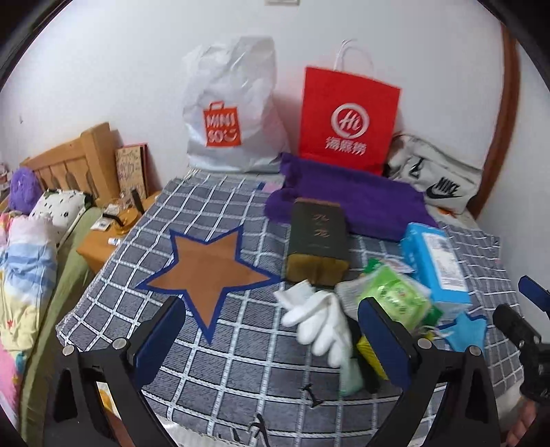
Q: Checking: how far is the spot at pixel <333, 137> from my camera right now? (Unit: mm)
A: 446
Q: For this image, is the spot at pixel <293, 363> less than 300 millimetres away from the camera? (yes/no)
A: yes
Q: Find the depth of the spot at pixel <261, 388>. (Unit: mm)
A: 182
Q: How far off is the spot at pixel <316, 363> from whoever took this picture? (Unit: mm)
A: 203
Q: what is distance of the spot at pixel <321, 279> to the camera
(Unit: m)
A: 0.270
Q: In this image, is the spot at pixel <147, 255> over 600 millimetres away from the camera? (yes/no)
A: no
